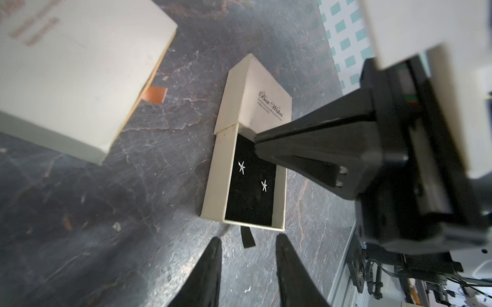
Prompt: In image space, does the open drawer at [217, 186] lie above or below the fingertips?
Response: above

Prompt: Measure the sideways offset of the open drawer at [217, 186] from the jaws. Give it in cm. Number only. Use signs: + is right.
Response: -2.4

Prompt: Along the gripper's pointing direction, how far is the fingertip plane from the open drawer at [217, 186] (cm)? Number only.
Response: 4.6

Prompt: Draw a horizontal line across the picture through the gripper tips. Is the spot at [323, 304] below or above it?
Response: below

